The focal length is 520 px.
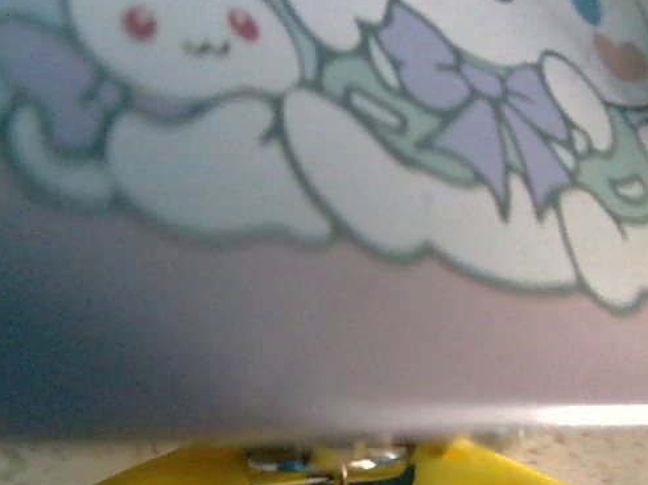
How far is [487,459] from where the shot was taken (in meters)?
0.075

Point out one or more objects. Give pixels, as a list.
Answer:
- padlock [327, 469]

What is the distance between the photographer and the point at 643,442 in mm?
160

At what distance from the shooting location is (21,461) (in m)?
0.087

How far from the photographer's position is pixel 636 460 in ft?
0.513

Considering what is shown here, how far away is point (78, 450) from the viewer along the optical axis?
0.091 metres

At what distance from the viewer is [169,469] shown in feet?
0.236

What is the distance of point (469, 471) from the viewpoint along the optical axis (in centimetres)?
7.2
